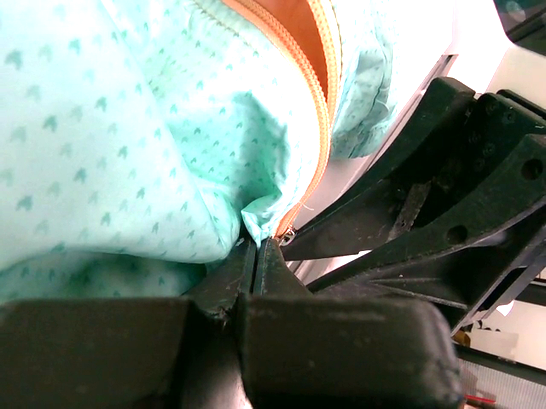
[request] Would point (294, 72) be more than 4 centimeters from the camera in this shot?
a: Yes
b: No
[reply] a: Yes
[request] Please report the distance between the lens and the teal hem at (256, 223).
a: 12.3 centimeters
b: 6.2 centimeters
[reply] a: 12.3 centimeters
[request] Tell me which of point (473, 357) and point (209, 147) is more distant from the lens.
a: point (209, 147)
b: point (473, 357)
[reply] b: point (473, 357)
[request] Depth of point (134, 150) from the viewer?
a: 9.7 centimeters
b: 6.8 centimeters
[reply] b: 6.8 centimeters
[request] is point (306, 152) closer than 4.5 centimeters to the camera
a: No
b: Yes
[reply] a: No
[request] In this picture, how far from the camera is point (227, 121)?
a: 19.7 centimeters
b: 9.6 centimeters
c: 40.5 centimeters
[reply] b: 9.6 centimeters
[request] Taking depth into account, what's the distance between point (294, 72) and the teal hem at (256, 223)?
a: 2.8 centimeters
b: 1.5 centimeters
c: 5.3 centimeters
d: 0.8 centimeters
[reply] c: 5.3 centimeters
